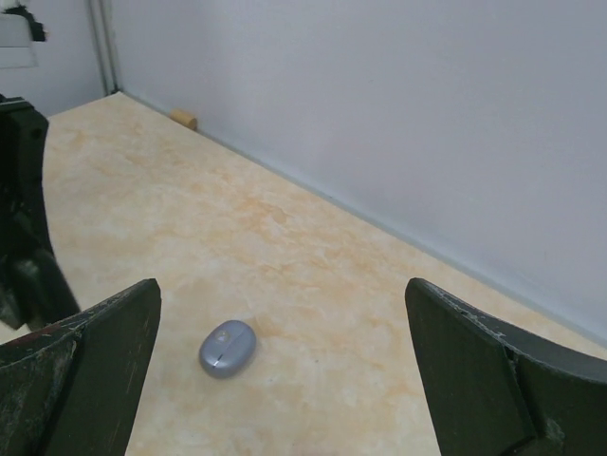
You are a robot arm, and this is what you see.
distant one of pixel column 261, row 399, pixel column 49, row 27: pixel column 49, row 27
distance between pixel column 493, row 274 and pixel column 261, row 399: 37.3 cm
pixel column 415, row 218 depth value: 61.7 cm
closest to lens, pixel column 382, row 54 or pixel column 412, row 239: pixel column 382, row 54
